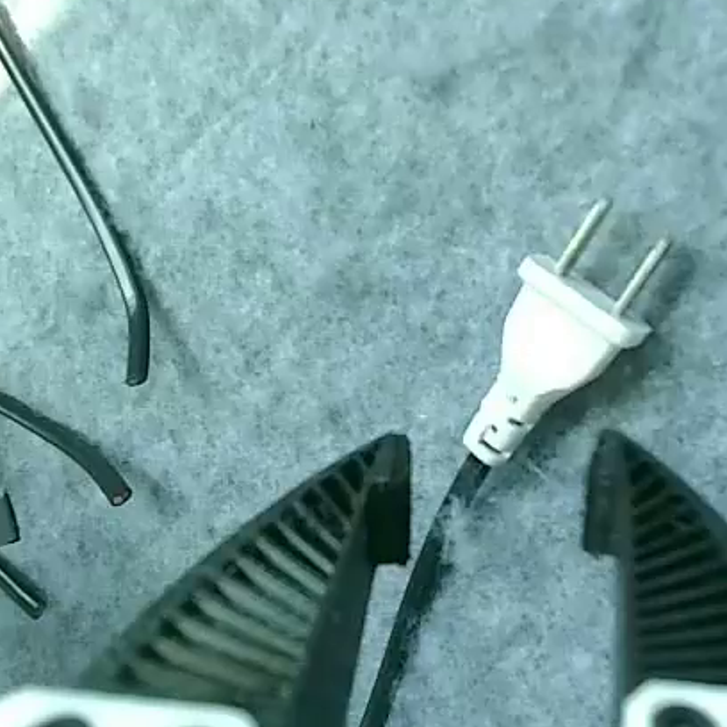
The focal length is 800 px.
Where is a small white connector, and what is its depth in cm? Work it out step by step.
Position in the image: (565, 328)
Edge pixels: (520, 290), (596, 377)
Size in the image = √((596 - 520)² + (377 - 290)²) = 116 px
Real size ≈ 2.0 cm
Distance = focal length × real size / size in the image = 800 × 2.0 / 116 = 13.8 cm
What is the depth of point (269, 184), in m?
0.176
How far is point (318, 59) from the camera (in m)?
0.167
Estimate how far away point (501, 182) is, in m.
0.152
